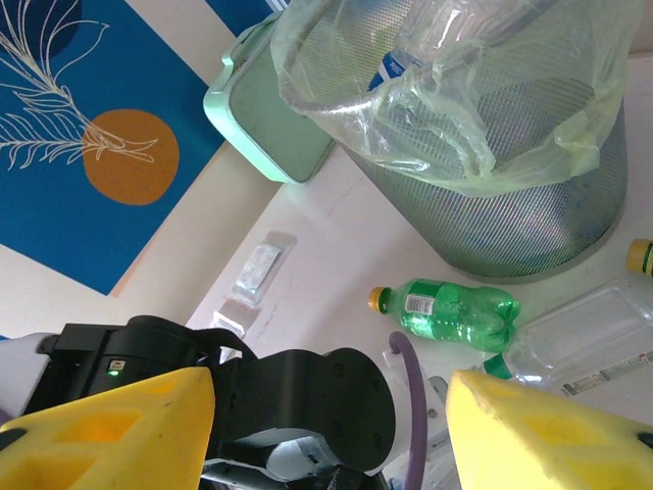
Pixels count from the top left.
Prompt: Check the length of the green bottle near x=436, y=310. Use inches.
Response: about 6.1 inches

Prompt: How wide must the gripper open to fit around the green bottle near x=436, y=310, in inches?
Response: about 2.3 inches

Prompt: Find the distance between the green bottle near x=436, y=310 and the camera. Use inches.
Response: about 15.5 inches

